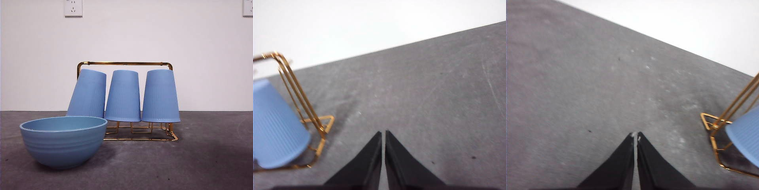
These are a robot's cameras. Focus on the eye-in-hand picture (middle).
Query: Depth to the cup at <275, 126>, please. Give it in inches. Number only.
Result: 9.7
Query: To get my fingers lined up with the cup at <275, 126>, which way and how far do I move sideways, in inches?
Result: left: 5.8
